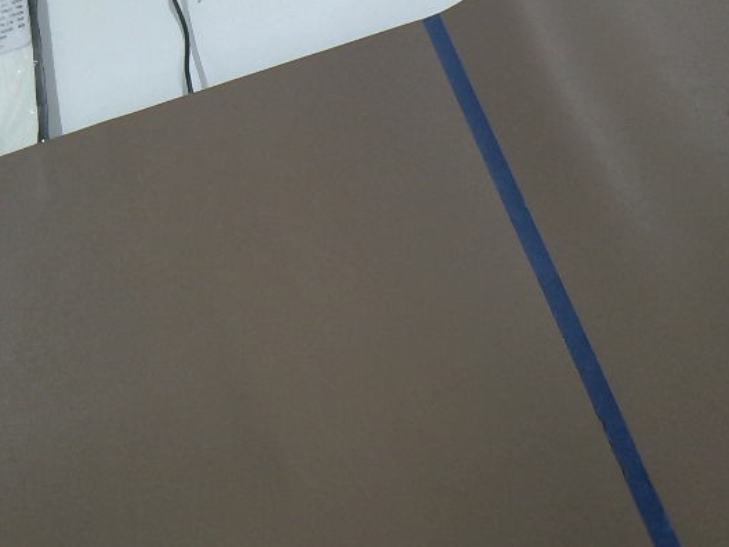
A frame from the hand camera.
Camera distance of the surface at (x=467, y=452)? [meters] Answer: about 0.284 m
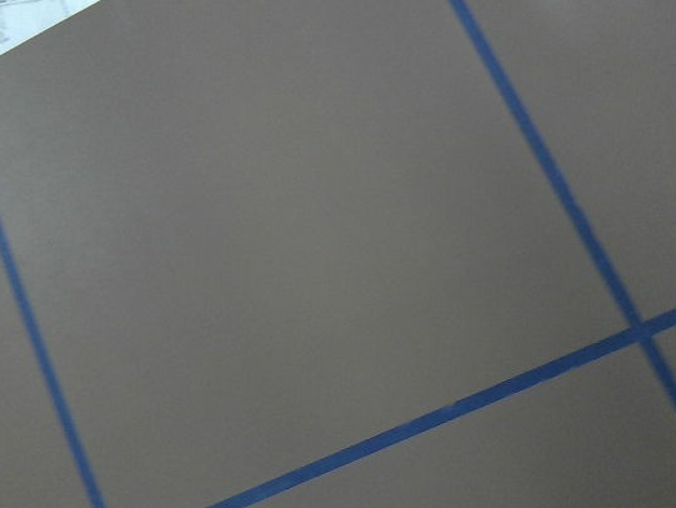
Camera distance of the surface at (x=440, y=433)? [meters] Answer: about 0.389 m
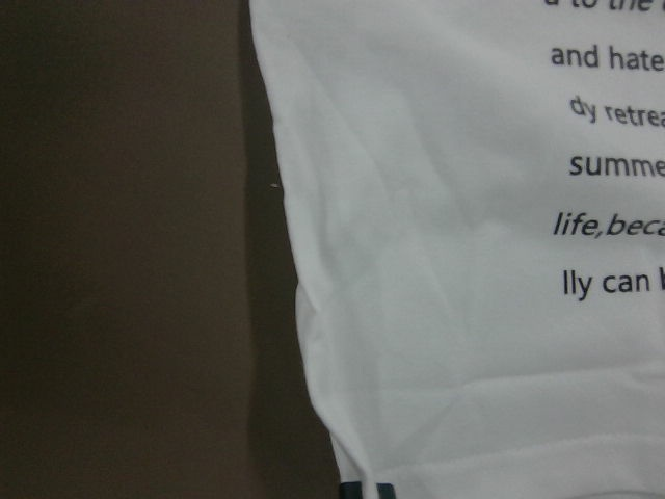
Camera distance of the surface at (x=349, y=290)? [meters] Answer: about 0.165 m
